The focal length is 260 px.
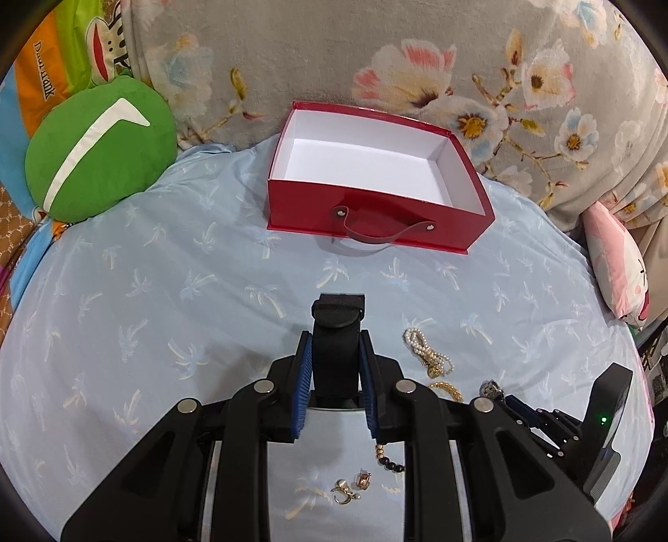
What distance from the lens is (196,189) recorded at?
377mm

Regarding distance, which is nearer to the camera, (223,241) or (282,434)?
(282,434)

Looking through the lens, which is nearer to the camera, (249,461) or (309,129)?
(249,461)

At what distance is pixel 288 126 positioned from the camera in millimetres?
383

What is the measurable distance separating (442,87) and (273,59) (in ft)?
1.035

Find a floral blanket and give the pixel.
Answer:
(375,50)

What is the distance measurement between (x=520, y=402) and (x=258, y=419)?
0.294m

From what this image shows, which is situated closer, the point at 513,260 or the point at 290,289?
the point at 290,289

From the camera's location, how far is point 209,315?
0.829 ft

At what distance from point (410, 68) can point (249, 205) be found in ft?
1.226

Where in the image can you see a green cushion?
(95, 150)

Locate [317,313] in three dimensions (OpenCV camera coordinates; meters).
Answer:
(-0.007, 0.018, 0.110)

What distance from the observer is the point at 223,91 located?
0.375 meters

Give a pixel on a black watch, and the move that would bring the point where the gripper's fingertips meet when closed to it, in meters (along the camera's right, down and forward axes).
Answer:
[337, 333], offset (0.002, -0.008, -0.022)

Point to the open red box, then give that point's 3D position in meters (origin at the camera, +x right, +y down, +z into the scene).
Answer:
(375, 175), at (0.078, -0.176, 0.450)

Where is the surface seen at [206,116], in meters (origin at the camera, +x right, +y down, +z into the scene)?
(-0.266, -0.324, 0.419)

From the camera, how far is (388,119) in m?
0.433

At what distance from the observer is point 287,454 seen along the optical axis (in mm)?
177

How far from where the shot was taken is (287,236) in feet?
1.166

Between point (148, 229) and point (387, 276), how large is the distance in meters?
0.362

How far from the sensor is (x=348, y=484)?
0.165 meters
